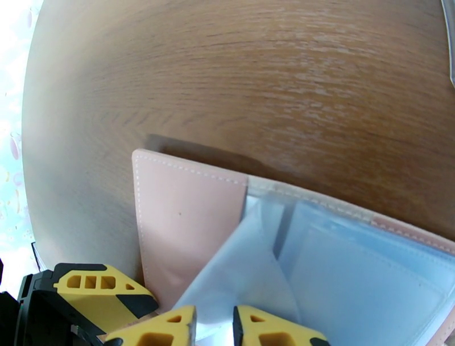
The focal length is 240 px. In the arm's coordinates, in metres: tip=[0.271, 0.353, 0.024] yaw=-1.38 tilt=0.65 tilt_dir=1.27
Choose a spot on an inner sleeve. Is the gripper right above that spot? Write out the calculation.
Inner sleeve: at (244, 273)
Spot straight below the gripper: (236, 300)
Gap right in the picture ≈ 0.004 m
Gap up in the picture ≈ 0.015 m
Picture right, in the arm's axes = (cos(yaw), sin(yaw)) = (cos(-1.38), sin(-1.38)) = (0.190, -0.982)
Picture up, in the arm's axes = (-sin(yaw), cos(yaw)) = (0.982, 0.190)
Move = gap right · picture right + gap up · picture up = 0.004 · (0.190, -0.982) + 0.015 · (0.982, 0.190) = (0.015, -0.001) m
Target = tip + move = (0.271, 0.353) + (0.015, -0.001) = (0.286, 0.352) m
Distance to move = √(0.015² + (-0.001)²) = 0.015 m
Lined up (within 0.02 m)? 0.015 < 0.02, so yes
